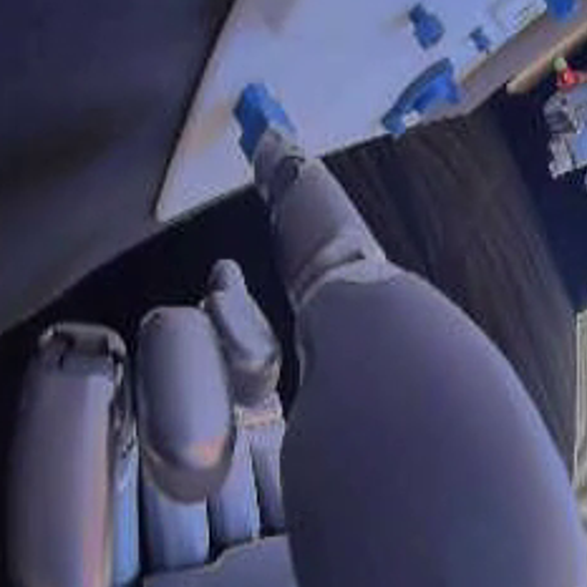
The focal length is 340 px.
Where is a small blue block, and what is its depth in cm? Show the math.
Location: (255, 109)
Edges: (239, 129), (278, 102)
Span in the image = sqrt((278 - 239)^2 + (129 - 102)^2) = 47 px
Actual span ≈ 1.9 cm
Depth = focal length * actual span / span in the image = 340 * 1.9 / 47 = 13.7 cm
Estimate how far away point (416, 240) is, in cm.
106.7
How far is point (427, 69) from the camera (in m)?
0.253
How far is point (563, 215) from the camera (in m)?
2.318
